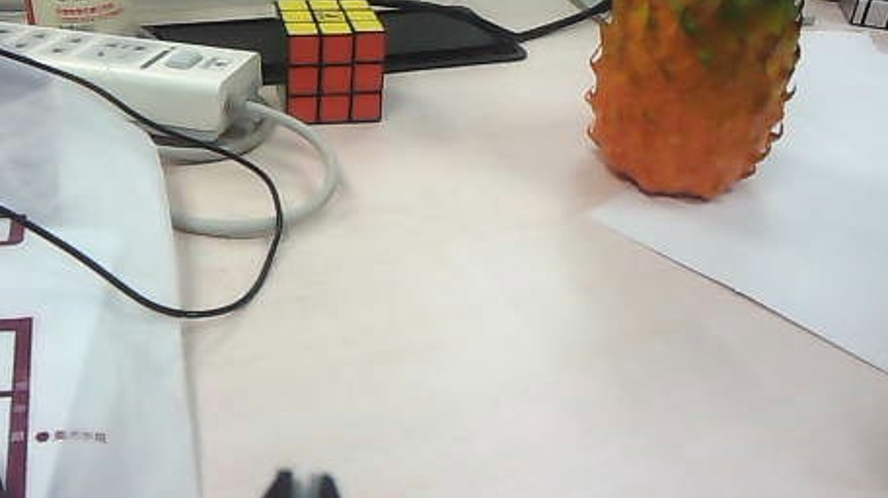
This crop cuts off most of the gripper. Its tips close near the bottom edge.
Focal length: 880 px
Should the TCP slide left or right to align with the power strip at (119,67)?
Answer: left
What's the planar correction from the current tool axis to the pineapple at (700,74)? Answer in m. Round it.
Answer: 0.15 metres to the right and 0.10 metres down
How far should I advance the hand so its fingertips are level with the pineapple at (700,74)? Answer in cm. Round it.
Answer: ~32 centimetres
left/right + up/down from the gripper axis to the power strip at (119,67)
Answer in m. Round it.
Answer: 0.14 metres to the left and 0.12 metres down
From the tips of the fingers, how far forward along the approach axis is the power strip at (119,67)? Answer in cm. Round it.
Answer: ~36 centimetres
